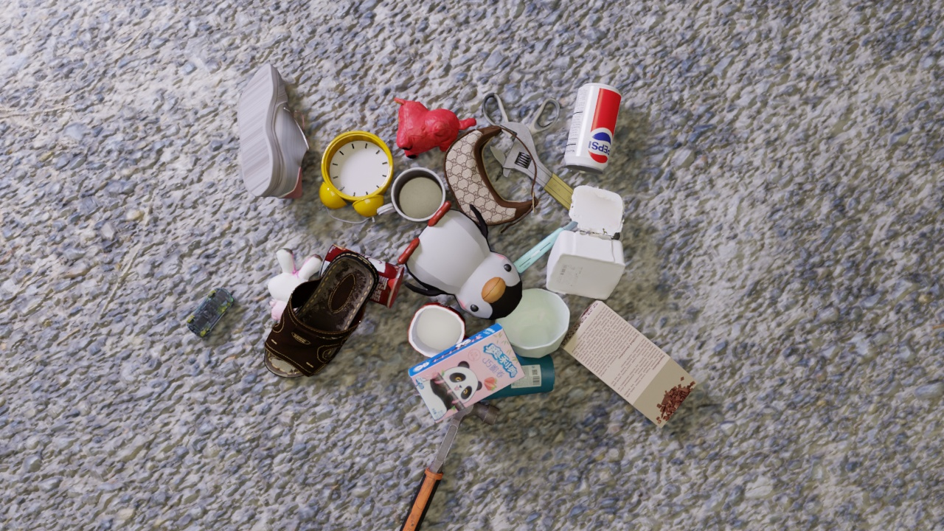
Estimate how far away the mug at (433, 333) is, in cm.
106.3
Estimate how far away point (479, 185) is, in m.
1.045
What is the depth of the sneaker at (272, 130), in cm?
108.4
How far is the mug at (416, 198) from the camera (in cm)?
108.0
